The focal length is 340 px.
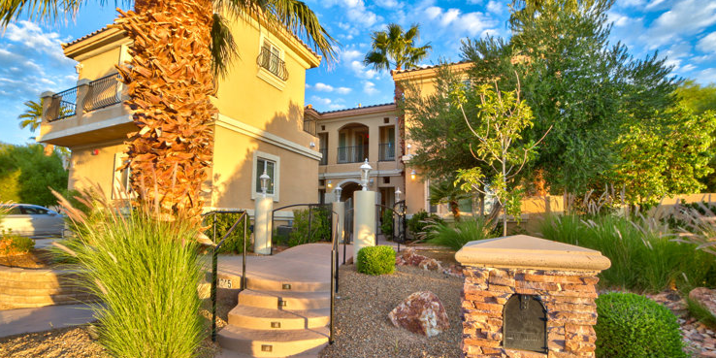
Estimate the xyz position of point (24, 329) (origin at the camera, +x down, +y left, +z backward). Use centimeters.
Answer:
(173, 382, -382)

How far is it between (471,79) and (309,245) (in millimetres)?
6050

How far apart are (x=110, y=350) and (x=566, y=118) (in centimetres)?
793

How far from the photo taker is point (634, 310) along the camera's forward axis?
3.16 m

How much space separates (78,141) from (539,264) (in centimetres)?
1515

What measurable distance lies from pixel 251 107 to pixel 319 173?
9.19m

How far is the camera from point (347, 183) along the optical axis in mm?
20289

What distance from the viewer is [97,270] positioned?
2824mm

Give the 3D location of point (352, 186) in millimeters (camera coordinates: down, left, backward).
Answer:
(505, 341, -21351)

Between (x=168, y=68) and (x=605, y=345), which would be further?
(x=168, y=68)

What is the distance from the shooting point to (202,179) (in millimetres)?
4900

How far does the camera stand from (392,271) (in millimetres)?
5822

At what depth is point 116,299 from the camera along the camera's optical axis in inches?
109

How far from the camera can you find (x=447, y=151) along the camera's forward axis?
28.2ft

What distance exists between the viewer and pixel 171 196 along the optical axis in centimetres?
430

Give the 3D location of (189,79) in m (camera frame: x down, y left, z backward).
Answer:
(-1.41, 2.38, -4.80)

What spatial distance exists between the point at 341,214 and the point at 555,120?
553 centimetres

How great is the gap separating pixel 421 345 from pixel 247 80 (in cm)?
997

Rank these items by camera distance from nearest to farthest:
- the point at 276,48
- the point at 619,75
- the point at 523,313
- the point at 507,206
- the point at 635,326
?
the point at 523,313 → the point at 635,326 → the point at 507,206 → the point at 619,75 → the point at 276,48

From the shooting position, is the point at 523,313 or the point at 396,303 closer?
the point at 523,313

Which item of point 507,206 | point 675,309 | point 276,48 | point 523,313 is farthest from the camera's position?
point 276,48

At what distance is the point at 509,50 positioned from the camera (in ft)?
26.1

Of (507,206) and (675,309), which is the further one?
(507,206)
